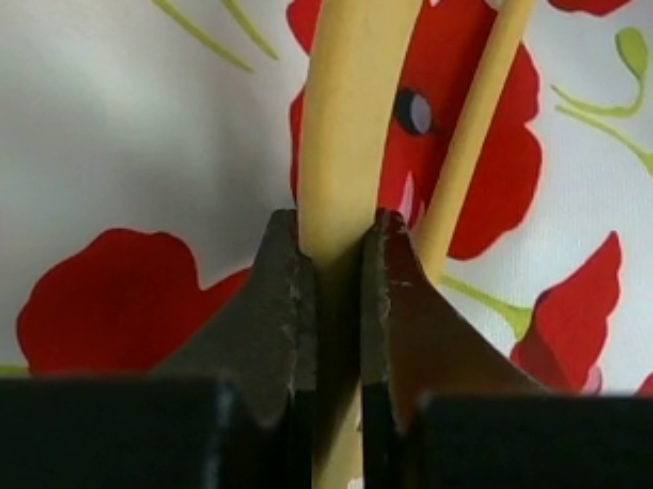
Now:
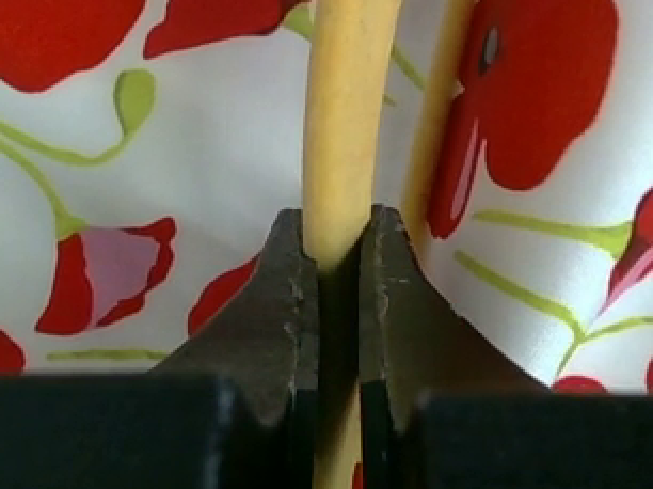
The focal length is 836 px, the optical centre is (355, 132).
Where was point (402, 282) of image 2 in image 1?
on the gripper
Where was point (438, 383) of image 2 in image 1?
on the gripper
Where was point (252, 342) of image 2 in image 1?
on the gripper
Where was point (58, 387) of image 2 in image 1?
on the gripper
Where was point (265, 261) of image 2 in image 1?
on the gripper
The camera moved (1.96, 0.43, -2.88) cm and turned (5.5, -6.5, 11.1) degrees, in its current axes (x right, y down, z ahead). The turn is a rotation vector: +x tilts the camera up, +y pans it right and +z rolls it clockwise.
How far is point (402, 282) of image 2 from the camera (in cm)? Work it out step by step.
Same point in image 1: it moves with the camera, so can't triangulate
Depth by eye ≈ 10.7 cm
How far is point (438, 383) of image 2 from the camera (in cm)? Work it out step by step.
Same point in image 1: it moves with the camera, so can't triangulate
Depth by eye ≈ 7.6 cm
